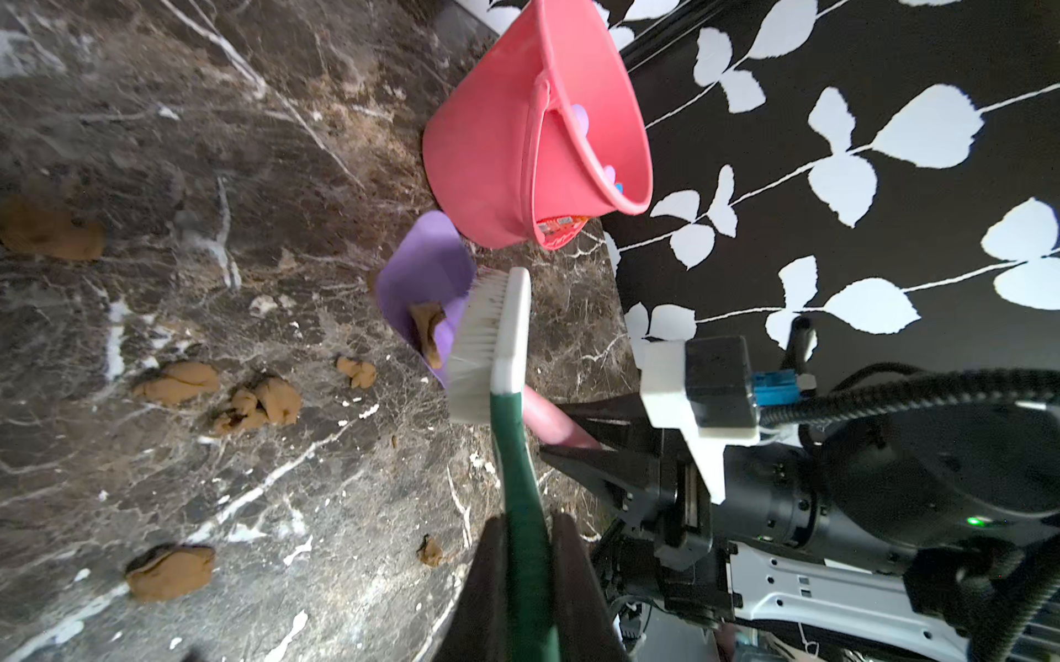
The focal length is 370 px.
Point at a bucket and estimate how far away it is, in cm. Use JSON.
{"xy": [513, 161], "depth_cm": 30.2}
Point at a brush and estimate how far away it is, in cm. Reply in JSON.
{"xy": [487, 359], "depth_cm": 13.0}
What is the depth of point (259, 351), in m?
0.241
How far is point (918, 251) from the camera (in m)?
0.534
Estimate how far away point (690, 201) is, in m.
0.710
